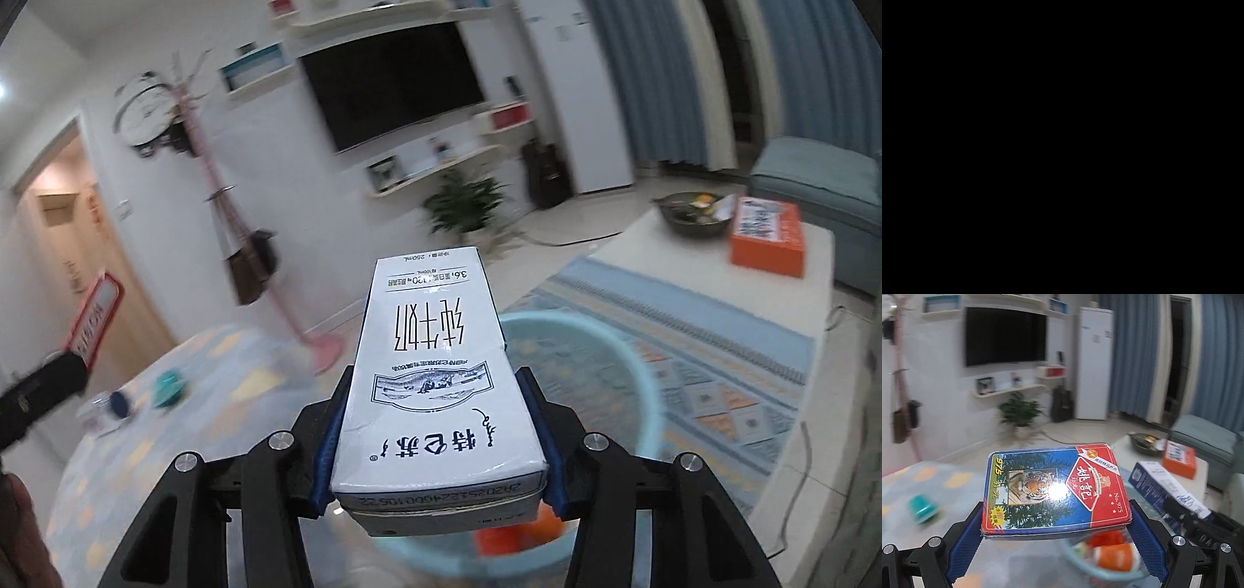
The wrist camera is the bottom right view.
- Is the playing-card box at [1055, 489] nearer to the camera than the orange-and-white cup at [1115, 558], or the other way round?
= playing-card box
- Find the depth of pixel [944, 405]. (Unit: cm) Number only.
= 143.8
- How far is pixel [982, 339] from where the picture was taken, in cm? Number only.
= 146.0
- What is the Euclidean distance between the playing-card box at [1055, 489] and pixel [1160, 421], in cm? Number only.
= 279.2
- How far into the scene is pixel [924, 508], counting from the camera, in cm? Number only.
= 20.2
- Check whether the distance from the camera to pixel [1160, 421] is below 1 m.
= no
